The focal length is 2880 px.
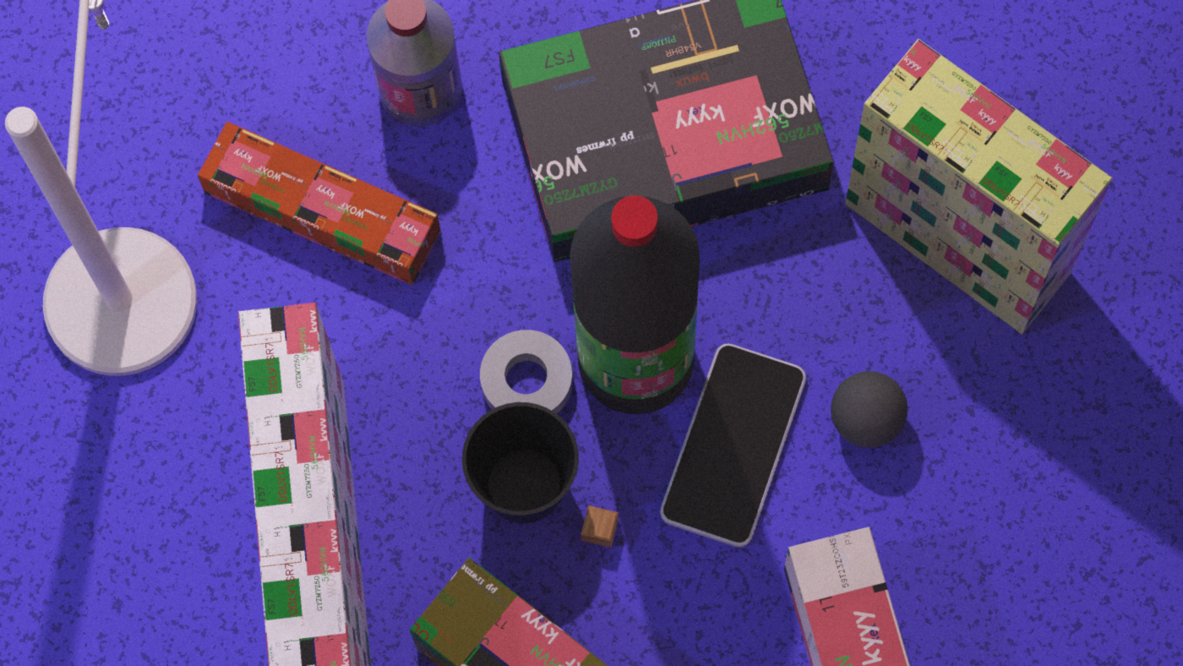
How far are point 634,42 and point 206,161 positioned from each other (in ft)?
1.105

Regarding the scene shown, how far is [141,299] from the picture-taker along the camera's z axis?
2.177 metres

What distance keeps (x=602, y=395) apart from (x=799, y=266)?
18.6 cm

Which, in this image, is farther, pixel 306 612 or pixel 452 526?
pixel 452 526

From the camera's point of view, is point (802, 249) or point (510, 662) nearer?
point (510, 662)

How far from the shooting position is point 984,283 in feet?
7.013

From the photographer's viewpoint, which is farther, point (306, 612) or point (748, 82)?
point (748, 82)

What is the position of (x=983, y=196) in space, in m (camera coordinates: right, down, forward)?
(0.272, -0.095, 2.000)

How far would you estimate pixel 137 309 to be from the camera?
2.175 metres

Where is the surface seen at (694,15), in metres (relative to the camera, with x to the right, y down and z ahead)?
(0.078, -0.241, 2.188)

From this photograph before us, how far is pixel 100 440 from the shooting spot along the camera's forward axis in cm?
215.9

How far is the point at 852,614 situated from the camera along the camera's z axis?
80.06 inches

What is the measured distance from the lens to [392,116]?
2231 mm

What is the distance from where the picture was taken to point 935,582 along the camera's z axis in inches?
83.23

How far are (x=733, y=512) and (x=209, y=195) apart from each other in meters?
0.474

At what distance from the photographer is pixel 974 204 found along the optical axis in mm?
2023

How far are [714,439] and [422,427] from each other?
0.717 ft

